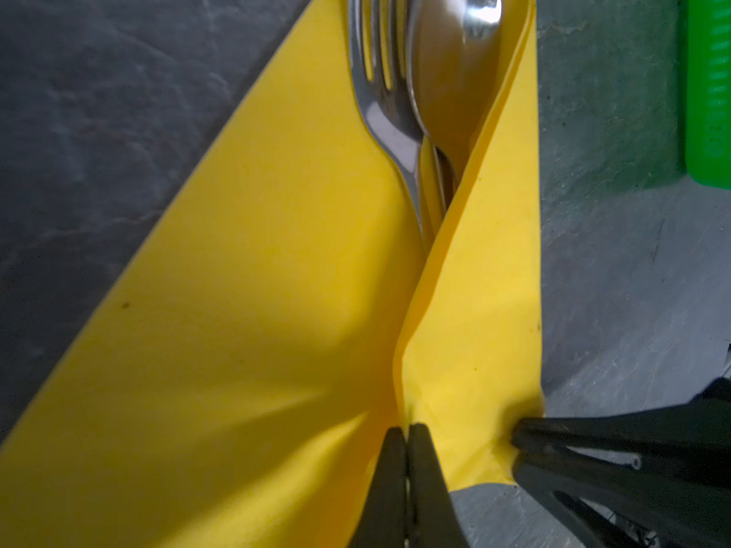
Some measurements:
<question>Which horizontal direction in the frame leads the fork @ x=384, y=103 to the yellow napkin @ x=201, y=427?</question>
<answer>Left</answer>
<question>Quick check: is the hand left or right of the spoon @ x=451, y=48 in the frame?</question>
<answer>Left</answer>
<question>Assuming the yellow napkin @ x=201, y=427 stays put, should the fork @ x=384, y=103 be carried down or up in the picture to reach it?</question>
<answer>Down</answer>
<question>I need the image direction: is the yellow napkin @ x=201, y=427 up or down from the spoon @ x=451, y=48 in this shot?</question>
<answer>Down</answer>
